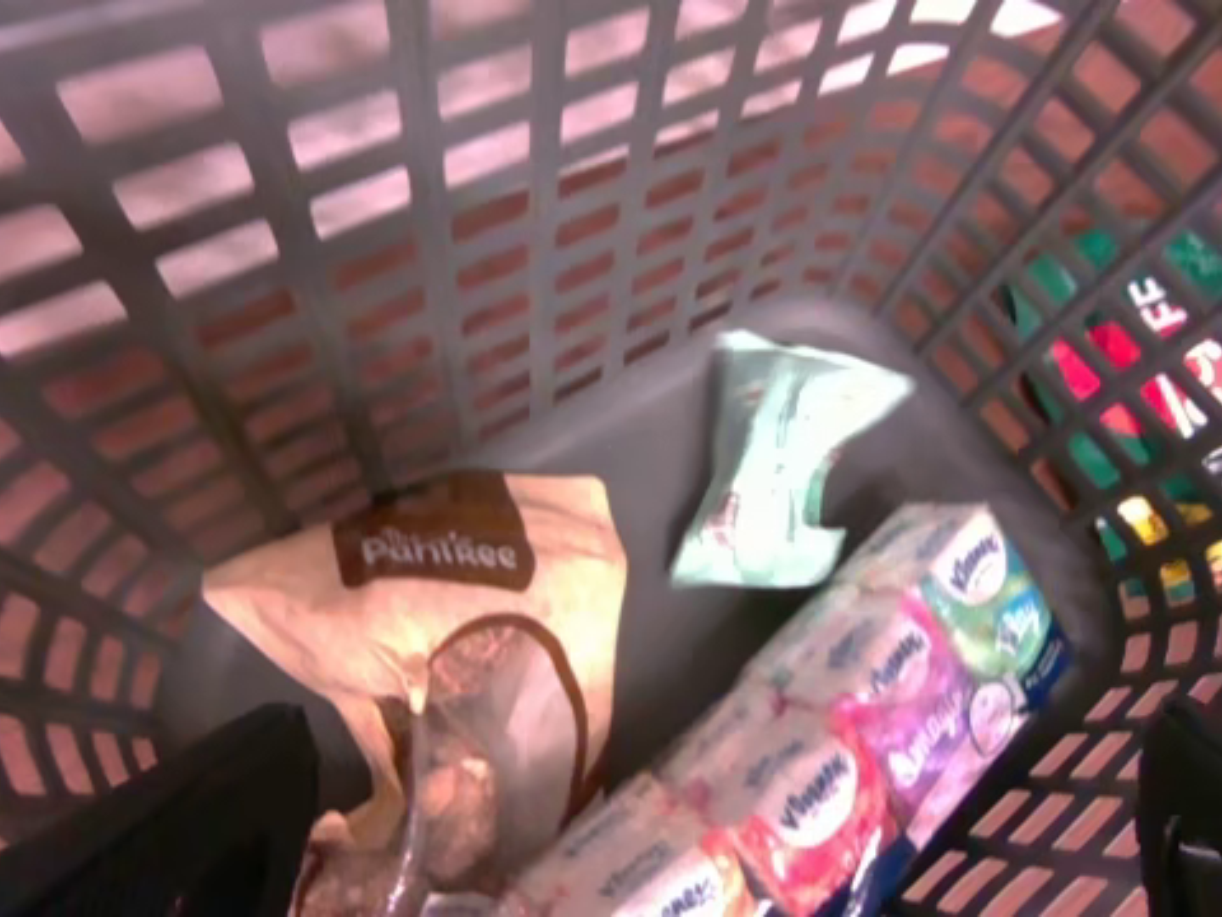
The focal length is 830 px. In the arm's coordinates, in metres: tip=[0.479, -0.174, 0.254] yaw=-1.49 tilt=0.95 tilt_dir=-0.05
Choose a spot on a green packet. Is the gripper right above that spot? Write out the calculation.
Green packet: pixel (808, 396)
Spot straight below the gripper: (537, 839)
Gap right in the picture ~ 0.101 m
Gap up in the picture ~ 0.175 m
Picture right, in the arm's axes = (cos(yaw), sin(yaw)) = (cos(-1.49), sin(-1.49)) = (0.081, -0.997)
Picture up, in the arm's axes = (-sin(yaw), cos(yaw)) = (0.997, 0.081)
Move = gap right * picture right + gap up * picture up = 0.101 * (0.081, -0.997) + 0.175 * (0.997, 0.081) = (0.183, -0.087) m
New position = tip + move = (0.479, -0.174) + (0.183, -0.087) = (0.662, -0.261) m
Distance to move = sqrt(0.183**2 + (-0.087)**2) = 0.203 m
Lined up (within 0.02 m)? 0.203 >= 0.02, so no
